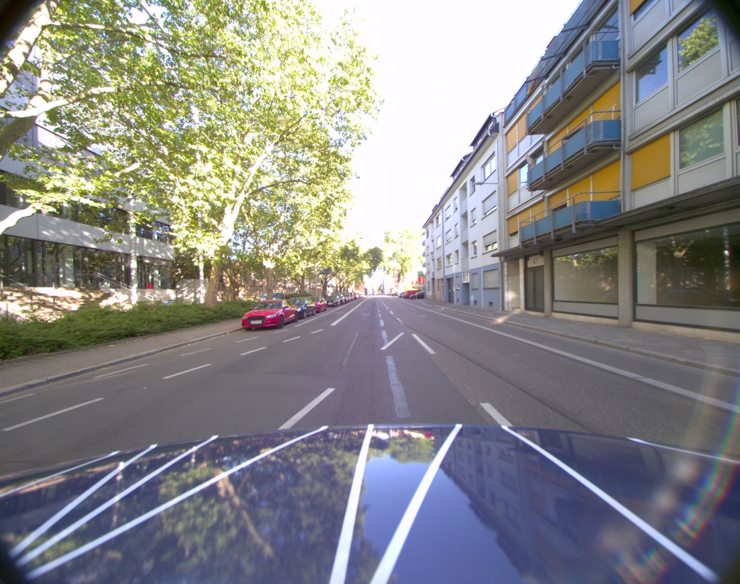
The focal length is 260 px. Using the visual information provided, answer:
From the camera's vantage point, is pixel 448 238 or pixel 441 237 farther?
pixel 441 237

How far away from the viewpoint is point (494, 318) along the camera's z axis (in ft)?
49.0

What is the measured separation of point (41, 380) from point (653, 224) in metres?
16.4

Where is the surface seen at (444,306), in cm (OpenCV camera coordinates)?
(748, 116, 2673)

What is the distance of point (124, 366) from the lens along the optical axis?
688 cm

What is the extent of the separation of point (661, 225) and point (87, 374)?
1592 centimetres

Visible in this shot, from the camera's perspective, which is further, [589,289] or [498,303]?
[498,303]

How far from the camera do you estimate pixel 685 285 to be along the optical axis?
12.7 metres

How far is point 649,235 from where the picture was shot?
8.27 m

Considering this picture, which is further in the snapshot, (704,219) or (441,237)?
(441,237)

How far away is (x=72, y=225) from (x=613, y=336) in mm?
31500

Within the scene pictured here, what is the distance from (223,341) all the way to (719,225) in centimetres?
1552

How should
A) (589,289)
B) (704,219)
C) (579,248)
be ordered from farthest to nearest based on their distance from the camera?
(589,289) > (579,248) > (704,219)

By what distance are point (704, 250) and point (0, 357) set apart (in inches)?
1024

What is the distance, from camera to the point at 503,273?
57.4ft

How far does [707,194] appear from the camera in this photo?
5974 mm

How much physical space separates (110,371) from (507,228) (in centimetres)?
1955

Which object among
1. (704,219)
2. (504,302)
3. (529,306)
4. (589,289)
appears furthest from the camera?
(504,302)

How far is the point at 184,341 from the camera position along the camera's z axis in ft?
32.6

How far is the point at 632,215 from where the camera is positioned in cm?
776

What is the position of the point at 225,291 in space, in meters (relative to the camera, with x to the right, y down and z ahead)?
(-23.40, -0.52, 41.66)

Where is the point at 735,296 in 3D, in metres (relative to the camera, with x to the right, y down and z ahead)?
(20.43, 0.09, 14.57)

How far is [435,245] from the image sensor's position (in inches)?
1458
